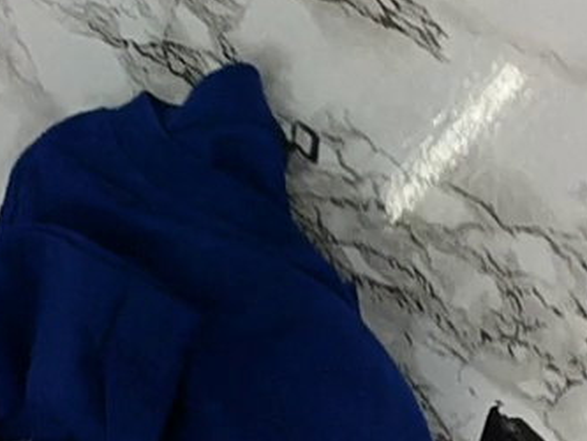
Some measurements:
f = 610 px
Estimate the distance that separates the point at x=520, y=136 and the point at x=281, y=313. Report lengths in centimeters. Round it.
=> 11 cm
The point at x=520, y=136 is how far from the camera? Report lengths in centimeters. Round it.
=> 22 cm
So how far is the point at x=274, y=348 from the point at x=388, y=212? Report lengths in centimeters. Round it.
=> 6 cm
